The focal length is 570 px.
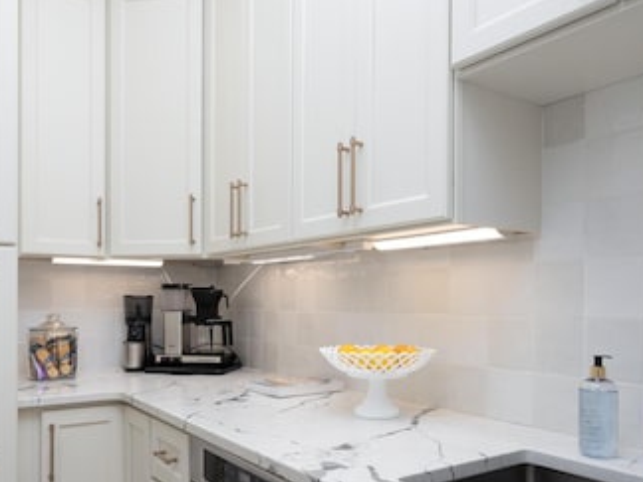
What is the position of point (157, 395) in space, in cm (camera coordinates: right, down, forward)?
(-54, 52, 182)

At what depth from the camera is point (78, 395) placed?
1833 millimetres

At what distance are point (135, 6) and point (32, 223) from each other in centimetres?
92

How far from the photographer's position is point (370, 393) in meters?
1.50

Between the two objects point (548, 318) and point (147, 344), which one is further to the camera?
point (147, 344)

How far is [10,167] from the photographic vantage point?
1.81 m

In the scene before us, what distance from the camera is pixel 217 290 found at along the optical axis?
2493 mm

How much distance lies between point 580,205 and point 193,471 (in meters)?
1.17

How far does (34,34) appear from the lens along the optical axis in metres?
2.12

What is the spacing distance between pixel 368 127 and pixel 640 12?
24.3 inches

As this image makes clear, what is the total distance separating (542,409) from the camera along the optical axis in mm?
1338

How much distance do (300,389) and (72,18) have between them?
161 cm

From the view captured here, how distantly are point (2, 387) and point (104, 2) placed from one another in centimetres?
149

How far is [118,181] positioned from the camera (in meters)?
2.25

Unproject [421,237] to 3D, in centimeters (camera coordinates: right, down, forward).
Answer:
(27, 0, 152)

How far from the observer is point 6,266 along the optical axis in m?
1.76

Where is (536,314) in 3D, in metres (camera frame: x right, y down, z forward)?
(0.53, 0.18, 1.38)

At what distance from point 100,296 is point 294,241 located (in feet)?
3.93

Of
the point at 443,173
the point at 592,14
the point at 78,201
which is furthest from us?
the point at 78,201

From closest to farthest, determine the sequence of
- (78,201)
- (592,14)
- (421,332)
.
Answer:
(592,14) < (421,332) < (78,201)

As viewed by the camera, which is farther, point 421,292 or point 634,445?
point 421,292

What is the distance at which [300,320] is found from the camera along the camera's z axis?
88.0 inches
